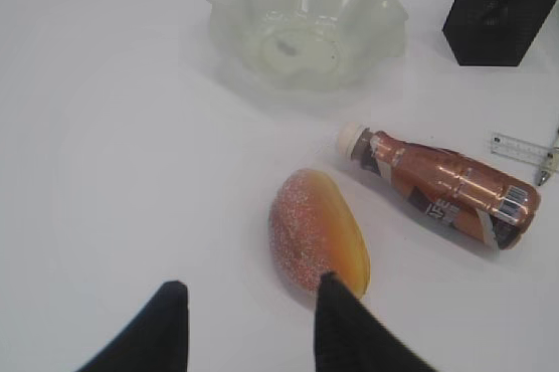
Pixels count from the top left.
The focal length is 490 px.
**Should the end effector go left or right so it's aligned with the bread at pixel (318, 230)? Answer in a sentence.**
Aligning the TCP with the bread at pixel (318, 230) requires a shift to the right.

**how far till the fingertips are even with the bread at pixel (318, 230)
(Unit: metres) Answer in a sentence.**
Ignoring sideways offset, the bread at pixel (318, 230) is ahead of the fingertips along the gripper's axis by 0.213 metres.

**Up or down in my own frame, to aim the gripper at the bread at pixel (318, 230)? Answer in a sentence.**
To aim directly at the bread at pixel (318, 230), the end effector must shift, in its own frame, down.

